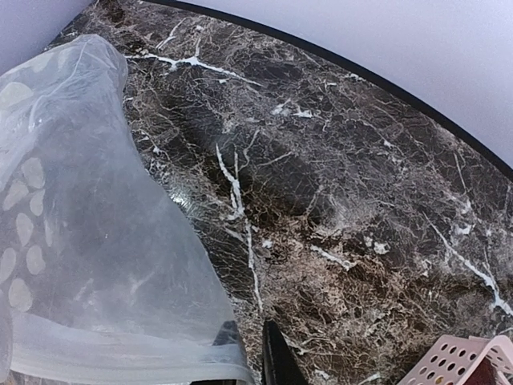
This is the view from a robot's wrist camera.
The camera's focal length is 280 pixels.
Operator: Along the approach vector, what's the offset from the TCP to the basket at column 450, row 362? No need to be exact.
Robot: Close to 2 centimeters.
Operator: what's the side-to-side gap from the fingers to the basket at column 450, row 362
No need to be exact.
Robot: 17 centimeters right to line up with the basket at column 450, row 362.
